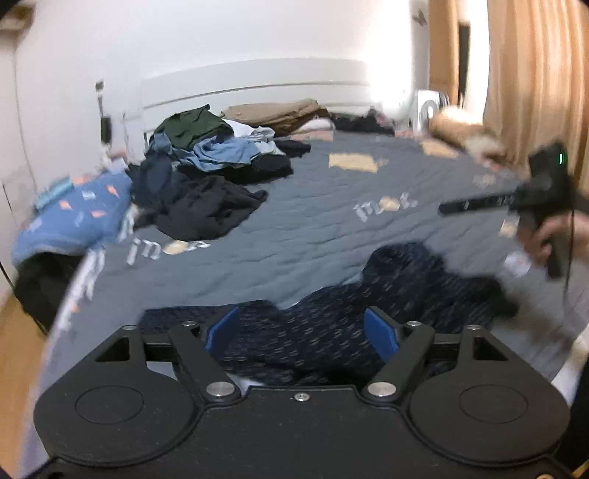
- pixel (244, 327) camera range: 14.6 inches
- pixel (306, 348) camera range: 12.8 inches
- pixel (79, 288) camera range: 18.2 inches
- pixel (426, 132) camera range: 72.1 inches
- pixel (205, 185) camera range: 25.9 inches
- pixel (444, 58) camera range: 63.7 inches
